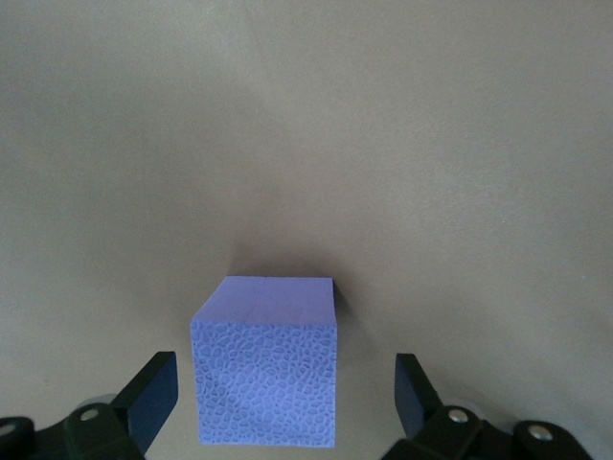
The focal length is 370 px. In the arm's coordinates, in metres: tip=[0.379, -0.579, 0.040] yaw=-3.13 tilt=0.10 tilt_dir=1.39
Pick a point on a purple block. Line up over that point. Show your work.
Purple block: pixel (264, 331)
Where the gripper would land: (286, 374)
Error right in the image ≈ -0.006 m
Error up in the image ≈ 0.029 m
Image right, in the arm's axes = (cos(yaw), sin(yaw)) = (cos(-3.13), sin(-3.13)) = (-1.000, -0.012)
Image up, in the arm's axes = (-sin(yaw), cos(yaw)) = (0.012, -1.000)
Move = error right × image right + error up × image up = -0.006 × (-1.000, -0.012) + 0.029 × (0.012, -1.000) = (0.006, -0.029) m
New position = tip + move = (0.379, -0.579) + (0.006, -0.029) = (0.385, -0.608) m
Length of the move = √(0.006² + (-0.029)²) = 0.030 m
Lined up before the move (within 0.02 m)? 0.030 ≥ 0.02, so no
